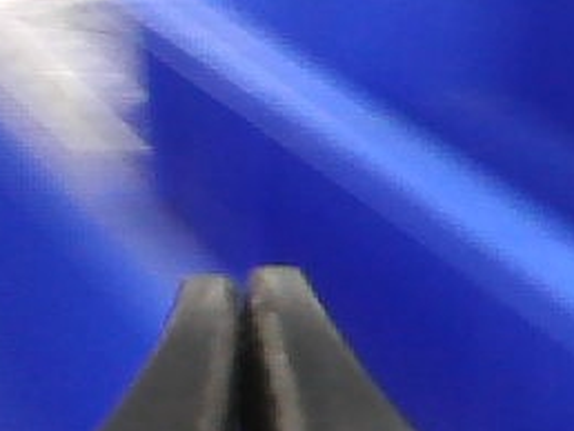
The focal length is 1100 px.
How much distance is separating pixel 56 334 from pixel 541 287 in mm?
265

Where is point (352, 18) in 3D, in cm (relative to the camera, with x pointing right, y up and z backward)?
(4.3, 12.8, -70.9)

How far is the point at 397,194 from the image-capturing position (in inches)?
12.37

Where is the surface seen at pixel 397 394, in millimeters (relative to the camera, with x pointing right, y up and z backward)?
(41, -67, -430)

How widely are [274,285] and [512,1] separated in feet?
2.348

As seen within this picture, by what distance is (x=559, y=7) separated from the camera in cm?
76.8

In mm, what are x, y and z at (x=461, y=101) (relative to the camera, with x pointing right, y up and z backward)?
(128, 84, -805)

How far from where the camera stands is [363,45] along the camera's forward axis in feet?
2.380

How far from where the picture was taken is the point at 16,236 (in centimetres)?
48.3

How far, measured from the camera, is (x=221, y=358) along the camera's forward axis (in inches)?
3.88

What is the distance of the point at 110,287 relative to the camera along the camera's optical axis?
1.318 feet

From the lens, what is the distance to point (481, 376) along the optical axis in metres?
0.385

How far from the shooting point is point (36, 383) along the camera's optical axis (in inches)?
20.43

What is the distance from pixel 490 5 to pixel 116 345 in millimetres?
465

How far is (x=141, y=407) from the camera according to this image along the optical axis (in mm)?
91

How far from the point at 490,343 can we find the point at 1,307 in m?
0.263
